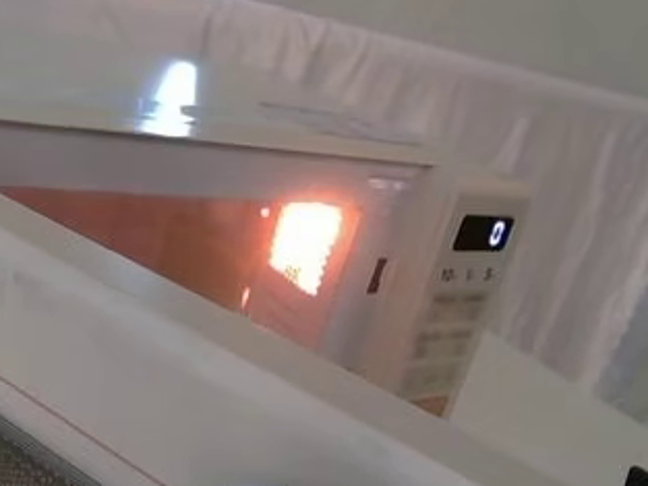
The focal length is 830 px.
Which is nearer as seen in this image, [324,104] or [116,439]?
[116,439]

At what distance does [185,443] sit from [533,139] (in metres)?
0.99

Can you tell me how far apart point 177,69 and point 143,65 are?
31mm

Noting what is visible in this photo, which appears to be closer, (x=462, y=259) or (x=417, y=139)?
(x=462, y=259)

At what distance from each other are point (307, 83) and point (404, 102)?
0.486ft

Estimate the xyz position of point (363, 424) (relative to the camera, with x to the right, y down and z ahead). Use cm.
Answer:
(0.8, 3.9, 18.0)

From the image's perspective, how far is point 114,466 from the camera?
20.1 cm

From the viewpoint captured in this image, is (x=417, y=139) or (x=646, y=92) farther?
(x=646, y=92)

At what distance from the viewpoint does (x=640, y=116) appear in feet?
4.14

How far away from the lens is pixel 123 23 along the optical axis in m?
0.67

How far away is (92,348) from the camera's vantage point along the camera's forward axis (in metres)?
0.20

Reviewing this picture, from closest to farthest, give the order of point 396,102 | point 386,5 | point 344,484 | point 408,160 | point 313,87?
point 344,484, point 408,160, point 313,87, point 396,102, point 386,5

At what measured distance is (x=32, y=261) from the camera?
20.5cm

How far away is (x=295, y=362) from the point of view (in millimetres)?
191

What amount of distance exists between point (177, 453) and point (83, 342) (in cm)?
3.6

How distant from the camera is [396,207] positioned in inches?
19.16

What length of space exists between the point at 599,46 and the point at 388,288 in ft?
3.80

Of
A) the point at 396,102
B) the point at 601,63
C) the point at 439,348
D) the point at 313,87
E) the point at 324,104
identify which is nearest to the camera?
the point at 439,348

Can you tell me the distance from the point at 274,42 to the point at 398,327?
0.38 metres

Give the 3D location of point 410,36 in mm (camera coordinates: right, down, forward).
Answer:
(123, -301, 1209)

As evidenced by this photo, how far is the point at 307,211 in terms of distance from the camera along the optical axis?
1.577ft

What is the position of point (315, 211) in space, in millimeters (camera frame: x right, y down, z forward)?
(-6, -18, 480)

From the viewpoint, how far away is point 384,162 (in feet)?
1.54
